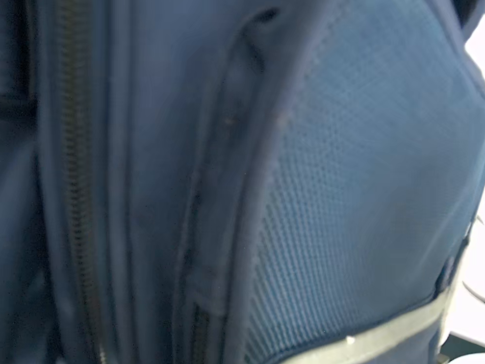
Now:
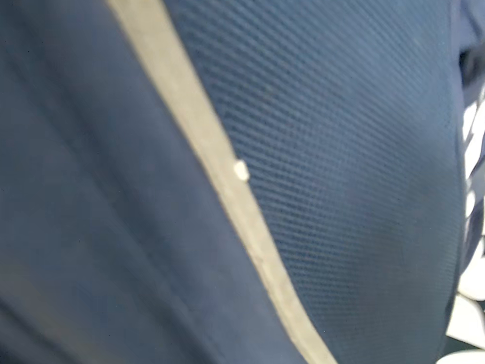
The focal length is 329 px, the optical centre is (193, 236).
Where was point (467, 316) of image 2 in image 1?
[480, 318]
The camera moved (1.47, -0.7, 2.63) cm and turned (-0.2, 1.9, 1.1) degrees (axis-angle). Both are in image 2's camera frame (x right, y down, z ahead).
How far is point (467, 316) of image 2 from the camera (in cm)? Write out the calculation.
Match in image 1: (480, 318)
Lens distortion: small
With the camera's turn undone = (480, 318) rotated by (0.2, -1.9, -1.1) degrees = (463, 309)
Disparity in y = 309 − 316 = -7 px, too small to triangulate
Depth by eye ≈ 60.5 cm
